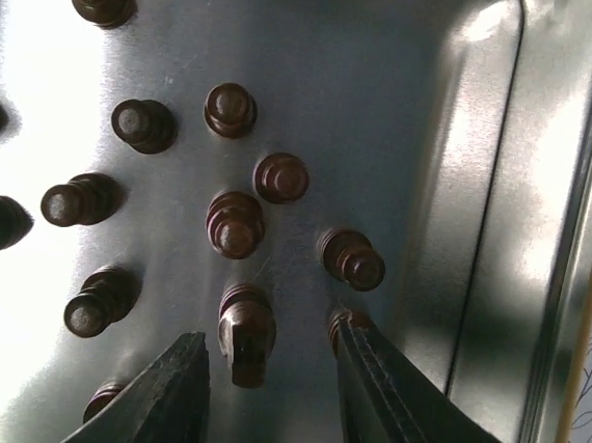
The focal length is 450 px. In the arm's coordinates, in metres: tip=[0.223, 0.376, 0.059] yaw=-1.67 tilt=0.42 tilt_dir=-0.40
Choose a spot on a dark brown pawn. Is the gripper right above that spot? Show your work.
Dark brown pawn: at (80, 201)
Spot straight below the gripper: (276, 333)
Gap right in the image ≈ -0.048 m
Gap up in the image ≈ 0.032 m
Image right, in the arm's axes = (cos(yaw), sin(yaw)) = (cos(-1.67), sin(-1.67)) = (-0.099, -0.995)
Image up, in the arm's axes = (-sin(yaw), cos(yaw)) = (0.995, -0.099)
Move = gap right · image right + gap up · image up = -0.048 · (-0.099, -0.995) + 0.032 · (0.995, -0.099) = (0.037, 0.045) m
Target = tip + move = (0.223, 0.376) + (0.037, 0.045) = (0.260, 0.421) m
Length of the move = √(0.037² + 0.045²) = 0.058 m
Lined up (within 0.02 m)? 0.058 ≥ 0.02, so no
